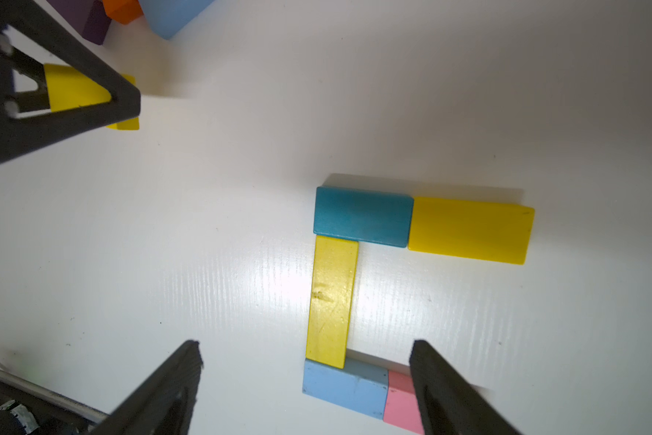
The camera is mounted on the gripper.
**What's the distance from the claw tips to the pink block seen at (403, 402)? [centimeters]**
11.9

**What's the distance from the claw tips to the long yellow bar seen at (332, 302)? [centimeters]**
7.9

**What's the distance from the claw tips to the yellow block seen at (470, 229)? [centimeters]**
11.4

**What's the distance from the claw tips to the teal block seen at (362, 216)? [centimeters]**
8.8

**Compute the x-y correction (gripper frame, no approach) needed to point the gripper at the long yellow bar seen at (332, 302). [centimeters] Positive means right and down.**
[2.1, 3.7]

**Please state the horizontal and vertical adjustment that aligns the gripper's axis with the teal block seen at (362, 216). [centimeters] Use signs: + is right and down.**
[3.8, -2.0]

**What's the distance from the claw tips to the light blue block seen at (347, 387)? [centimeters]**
10.8

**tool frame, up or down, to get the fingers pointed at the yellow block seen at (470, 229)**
up

